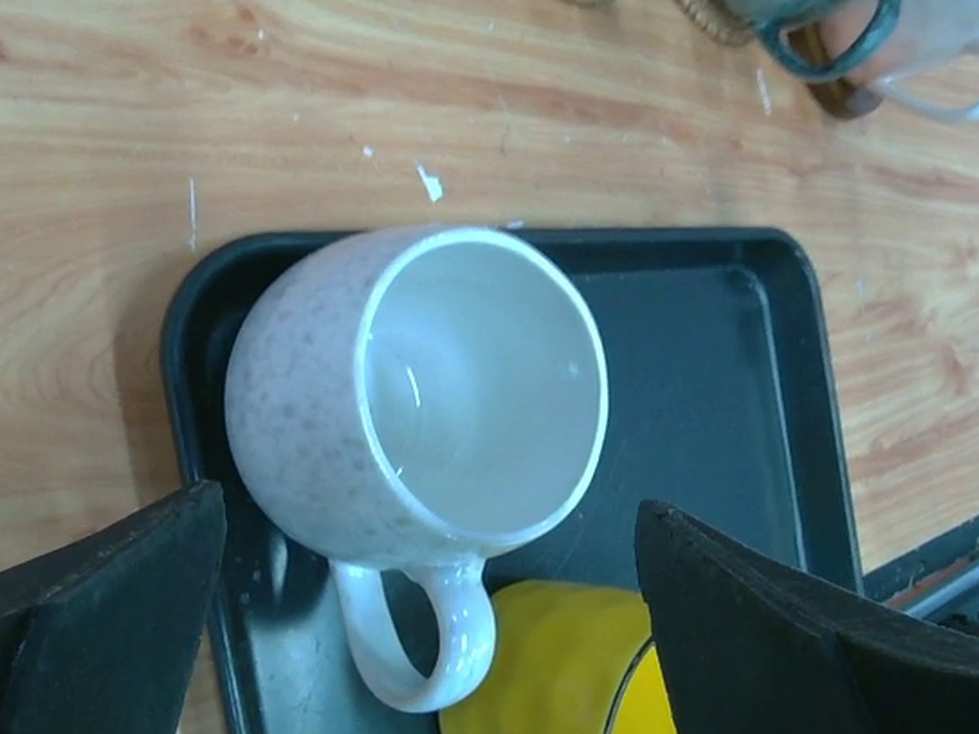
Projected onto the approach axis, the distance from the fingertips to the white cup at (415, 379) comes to 9.4 cm.
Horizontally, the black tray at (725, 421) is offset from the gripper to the right.
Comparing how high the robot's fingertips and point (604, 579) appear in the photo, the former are higher.
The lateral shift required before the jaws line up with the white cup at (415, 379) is 0.6 cm to the left.
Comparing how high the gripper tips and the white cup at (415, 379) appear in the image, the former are lower.
